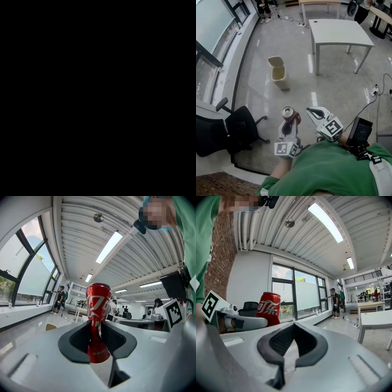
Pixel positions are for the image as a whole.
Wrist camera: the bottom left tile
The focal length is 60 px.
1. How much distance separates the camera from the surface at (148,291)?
349.9 cm
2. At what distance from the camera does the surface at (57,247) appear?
146.1 cm
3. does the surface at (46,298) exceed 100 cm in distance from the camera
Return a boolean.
true
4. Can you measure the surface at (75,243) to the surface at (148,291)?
510.3 cm
